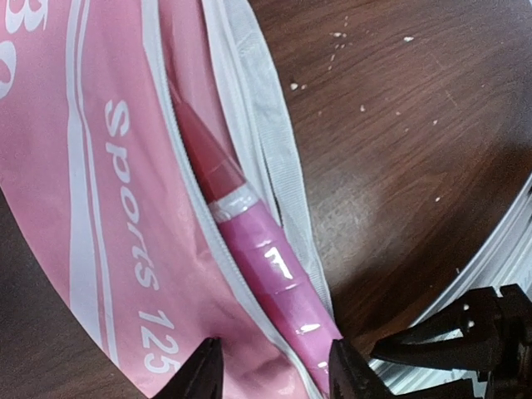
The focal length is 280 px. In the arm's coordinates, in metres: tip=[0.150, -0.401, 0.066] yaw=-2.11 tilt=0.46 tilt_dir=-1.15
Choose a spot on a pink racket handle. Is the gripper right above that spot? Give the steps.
Pink racket handle: at (266, 266)
Going straight down, the gripper lands at: (259, 323)
Error right in the picture ≈ 0.002 m
Error up in the picture ≈ 0.027 m
Picture right, in the arm's axes = (cos(yaw), sin(yaw)) = (cos(-2.11), sin(-2.11)) = (-0.513, -0.858)
Picture up, in the arm's axes = (-sin(yaw), cos(yaw)) = (0.858, -0.513)
Move = error right · picture right + error up · picture up = 0.002 · (-0.513, -0.858) + 0.027 · (0.858, -0.513) = (0.022, -0.016) m
Target = tip + move = (0.150, -0.401) + (0.022, -0.016) = (0.172, -0.417) m
Length of the move = √(0.022² + (-0.016)²) = 0.027 m
Lined up (within 0.02 m)? 0.027 ≥ 0.02, so no
